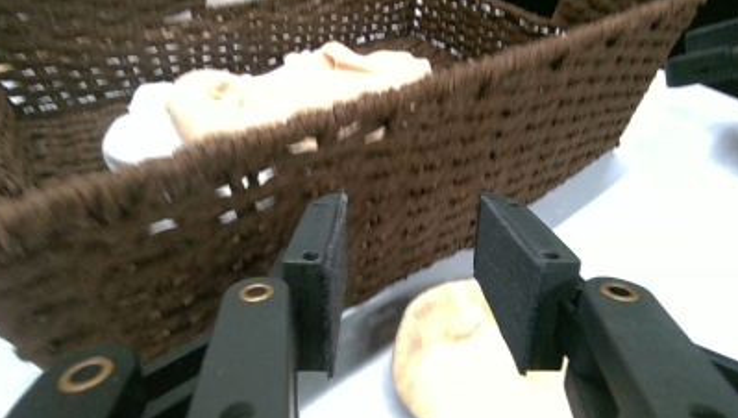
Operator: I'm trying to tell which is farther from the camera, the point at (705, 132) or the sock at (450, 350).
Robot: point at (705, 132)
Operator: Give me the range from the camera to the basket at (283, 84). In centimeters, please.
Robot: 28.4
Operator: From the camera's viewpoint, is the point at (455, 52) closer in than the point at (104, 243)? True or false?
Robot: False.
